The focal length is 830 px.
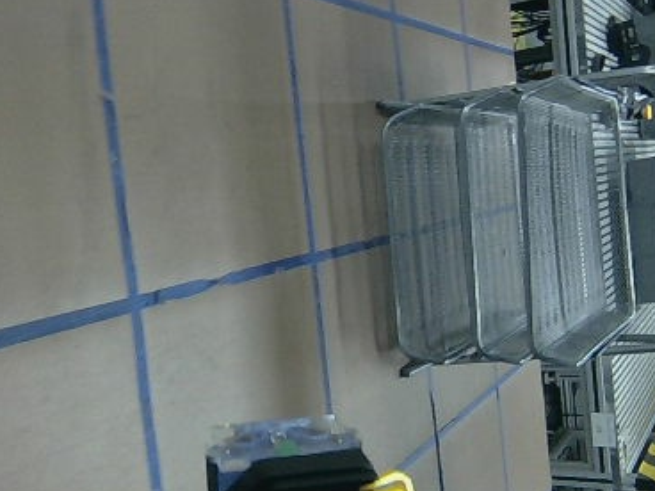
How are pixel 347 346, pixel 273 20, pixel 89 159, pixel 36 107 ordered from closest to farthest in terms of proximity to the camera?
pixel 36 107, pixel 89 159, pixel 273 20, pixel 347 346

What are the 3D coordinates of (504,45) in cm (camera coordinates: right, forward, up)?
(27.0, 129.7, 30.6)

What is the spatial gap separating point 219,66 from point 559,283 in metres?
0.445

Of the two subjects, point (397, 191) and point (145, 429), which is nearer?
point (145, 429)

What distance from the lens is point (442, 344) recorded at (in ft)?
2.821

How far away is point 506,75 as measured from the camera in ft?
4.253

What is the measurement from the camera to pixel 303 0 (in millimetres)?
745

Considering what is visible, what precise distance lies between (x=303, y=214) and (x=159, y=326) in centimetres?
21.6

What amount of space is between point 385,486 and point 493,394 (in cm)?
101.2

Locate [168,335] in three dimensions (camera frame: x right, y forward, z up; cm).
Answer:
(-10.8, 55.2, -6.1)

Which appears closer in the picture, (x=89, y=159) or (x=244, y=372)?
(x=89, y=159)

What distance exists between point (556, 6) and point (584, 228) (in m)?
1.077

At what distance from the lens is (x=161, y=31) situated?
1.858 ft

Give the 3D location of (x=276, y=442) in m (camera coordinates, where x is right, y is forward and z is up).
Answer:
(-0.012, 0.189, -0.045)

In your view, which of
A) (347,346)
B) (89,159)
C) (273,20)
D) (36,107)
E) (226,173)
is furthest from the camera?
(347,346)

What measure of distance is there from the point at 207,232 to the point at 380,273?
294 mm

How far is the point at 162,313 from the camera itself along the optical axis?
1.796 ft

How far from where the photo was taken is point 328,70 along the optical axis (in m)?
0.778

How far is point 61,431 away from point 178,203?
0.181 meters

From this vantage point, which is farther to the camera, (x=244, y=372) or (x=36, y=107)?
(x=244, y=372)

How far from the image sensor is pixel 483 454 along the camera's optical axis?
1095 mm

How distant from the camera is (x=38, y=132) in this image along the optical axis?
46.3cm

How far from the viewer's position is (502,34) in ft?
4.233
